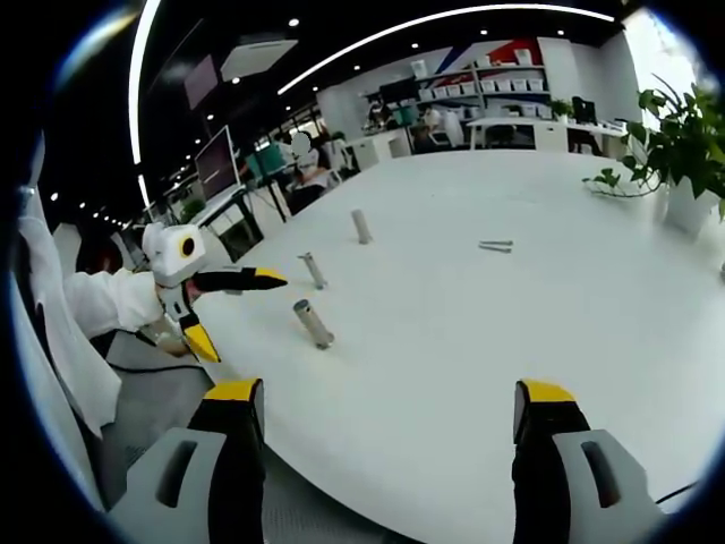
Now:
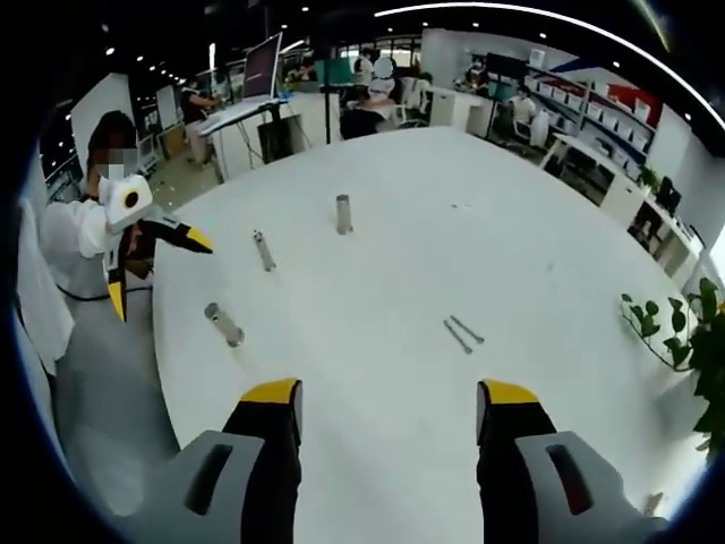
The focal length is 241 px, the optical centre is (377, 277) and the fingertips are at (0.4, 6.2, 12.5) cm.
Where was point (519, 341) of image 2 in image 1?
[535, 233]
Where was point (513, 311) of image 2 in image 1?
[518, 222]
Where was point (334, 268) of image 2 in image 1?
[377, 261]
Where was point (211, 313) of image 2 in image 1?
[301, 306]
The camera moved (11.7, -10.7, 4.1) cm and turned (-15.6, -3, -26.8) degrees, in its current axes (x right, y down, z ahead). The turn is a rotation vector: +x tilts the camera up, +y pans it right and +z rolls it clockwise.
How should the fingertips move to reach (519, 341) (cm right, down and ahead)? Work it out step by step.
In image 1: (535, 233)
Lens distortion: noticeable, but triangulation still works here
Corrected for the turn = (535, 233) rotated by (15.6, 3, 26.8) degrees = (580, 249)
Parallax in y = 249 - 341 = -92 px
Pixels from centre = 249 - 277 = -28 px
Depth = (focal length · move down - pixels from centre · move ahead) / parallax = (241 · (-10.7) - (-28) · 4.1) / (-92) = (-2578.7 - (-114.8)) / (-92) = -2463.9 / (-92) = 26.8 cm
Right of the camera ≈ 18.7 cm
Down from the camera ≈ 8.4 cm
From the fingertips = (right, down, depth) - fingertips = (18.7, 8.4, 26.8) - (0.4, 6.2, 12.5) = (18.3, 2.2, 14.3) cm
Would the fingertips close on that exact spot? no
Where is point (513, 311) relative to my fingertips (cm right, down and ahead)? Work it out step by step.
In image 1: (518, 222)
Lens distortion: noticeable, but triangulation still works here
Corrected for the turn = (518, 222) rotated by (15.6, 3, 26.8) degrees = (572, 230)
Parallax in y = 230 - 311 = -81 px
Pixels from centre = 230 - 277 = -47 px
Depth = (focal length · move down - pixels from centre · move ahead) / parallax = (241 · (-10.7) - (-47) · 4.1) / (-81) = (-2578.7 - (-192.7)) / (-81) = -2386 / (-81) = 29.5 cm
Right of the camera ≈ 19.0 cm
Down from the camera ≈ 4.7 cm
From the fingertips = (right, down, depth) - fingertips = (19.0, 4.7, 29.5) - (0.4, 6.2, 12.5) = (18.6, -1.5, 17.0) cm
Would the fingertips close on that exact spot? no
